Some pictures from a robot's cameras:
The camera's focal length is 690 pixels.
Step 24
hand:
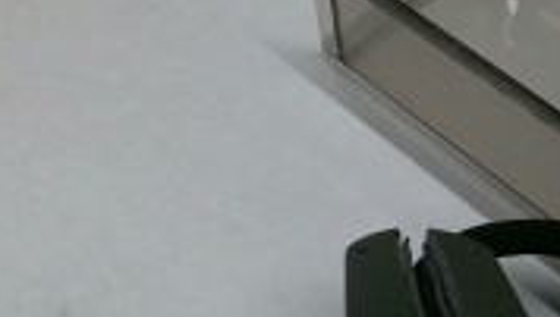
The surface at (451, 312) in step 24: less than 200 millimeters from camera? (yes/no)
yes
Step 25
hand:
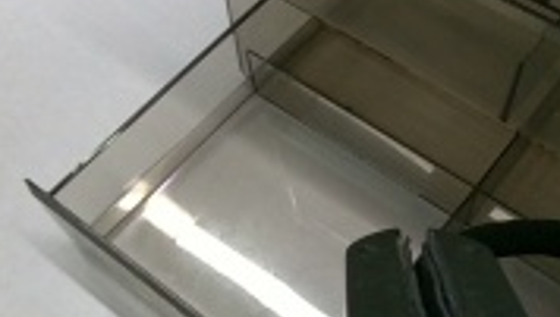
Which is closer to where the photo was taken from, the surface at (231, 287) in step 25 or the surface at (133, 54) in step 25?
surface at (231, 287) in step 25
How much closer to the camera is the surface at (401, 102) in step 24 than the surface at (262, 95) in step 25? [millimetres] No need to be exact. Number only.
58
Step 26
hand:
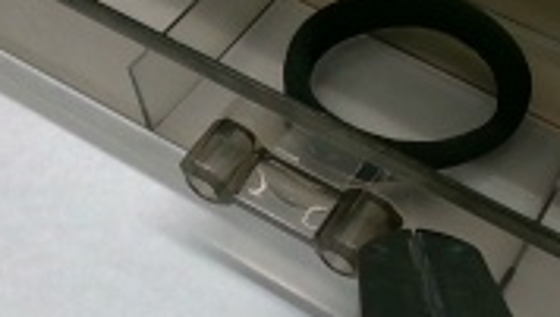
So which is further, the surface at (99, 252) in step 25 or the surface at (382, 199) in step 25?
surface at (382, 199) in step 25
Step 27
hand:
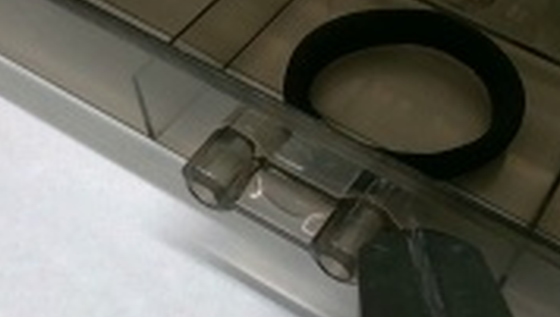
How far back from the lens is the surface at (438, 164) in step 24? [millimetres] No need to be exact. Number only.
139
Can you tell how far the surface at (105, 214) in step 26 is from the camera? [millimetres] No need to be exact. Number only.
130
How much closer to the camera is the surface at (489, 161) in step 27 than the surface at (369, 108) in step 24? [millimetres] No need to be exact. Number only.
26
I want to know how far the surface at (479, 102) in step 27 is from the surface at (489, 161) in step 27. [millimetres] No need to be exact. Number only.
21
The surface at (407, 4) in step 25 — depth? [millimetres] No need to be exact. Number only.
144
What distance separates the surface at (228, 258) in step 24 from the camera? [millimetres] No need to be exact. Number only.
134
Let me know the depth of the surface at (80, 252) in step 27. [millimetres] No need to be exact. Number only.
128
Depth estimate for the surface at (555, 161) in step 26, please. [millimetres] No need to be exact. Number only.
131
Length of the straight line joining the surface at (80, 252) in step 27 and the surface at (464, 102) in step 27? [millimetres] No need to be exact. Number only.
80
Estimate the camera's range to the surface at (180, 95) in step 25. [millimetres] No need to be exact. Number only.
182
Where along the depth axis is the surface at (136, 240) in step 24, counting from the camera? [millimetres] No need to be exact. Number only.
139
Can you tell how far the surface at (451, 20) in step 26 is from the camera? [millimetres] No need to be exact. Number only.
144
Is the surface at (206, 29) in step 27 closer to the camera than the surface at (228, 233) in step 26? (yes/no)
no
